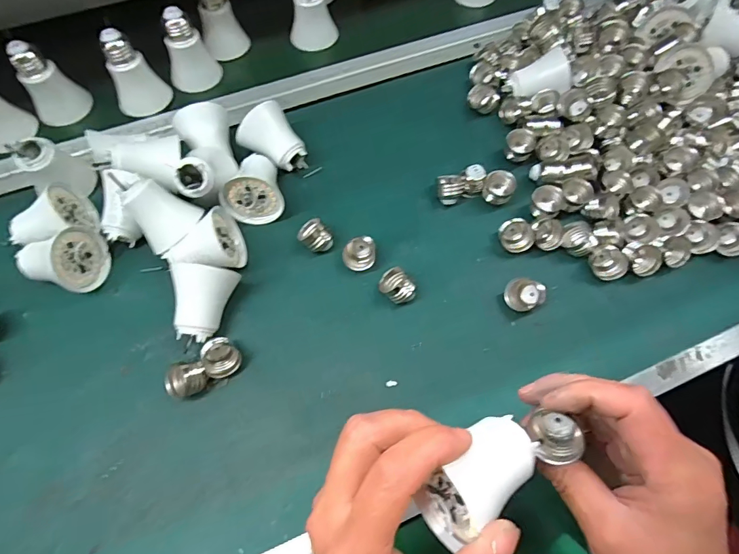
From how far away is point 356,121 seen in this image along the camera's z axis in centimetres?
44.4

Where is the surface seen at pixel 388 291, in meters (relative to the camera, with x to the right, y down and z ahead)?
(0.015, 0.012, 0.346)

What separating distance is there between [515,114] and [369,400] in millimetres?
322

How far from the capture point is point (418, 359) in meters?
0.338

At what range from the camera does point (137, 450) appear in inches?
12.37

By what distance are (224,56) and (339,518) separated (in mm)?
482

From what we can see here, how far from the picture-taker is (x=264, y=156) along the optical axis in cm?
39.2

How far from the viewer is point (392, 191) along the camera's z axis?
41.2 cm

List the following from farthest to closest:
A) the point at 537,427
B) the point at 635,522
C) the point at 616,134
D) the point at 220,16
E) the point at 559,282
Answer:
the point at 220,16 > the point at 616,134 > the point at 559,282 > the point at 537,427 > the point at 635,522

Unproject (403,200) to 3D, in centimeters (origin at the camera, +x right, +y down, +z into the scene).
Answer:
(3.3, -7.4, 40.8)

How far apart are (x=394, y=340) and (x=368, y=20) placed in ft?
1.447

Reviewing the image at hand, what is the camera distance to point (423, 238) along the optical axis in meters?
0.388

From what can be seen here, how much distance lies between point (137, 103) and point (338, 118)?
0.694ft

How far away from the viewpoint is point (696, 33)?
409 mm

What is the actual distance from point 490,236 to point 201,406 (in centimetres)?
28.1

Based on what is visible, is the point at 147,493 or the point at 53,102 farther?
the point at 53,102

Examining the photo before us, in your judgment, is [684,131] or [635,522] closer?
[635,522]

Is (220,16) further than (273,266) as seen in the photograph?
Yes

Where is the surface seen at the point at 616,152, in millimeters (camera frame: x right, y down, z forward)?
(241, -122, 414)

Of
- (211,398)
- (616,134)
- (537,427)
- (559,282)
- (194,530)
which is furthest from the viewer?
(616,134)

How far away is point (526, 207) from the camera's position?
387mm

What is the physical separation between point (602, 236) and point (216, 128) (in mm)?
359

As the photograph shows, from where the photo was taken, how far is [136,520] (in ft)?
0.966
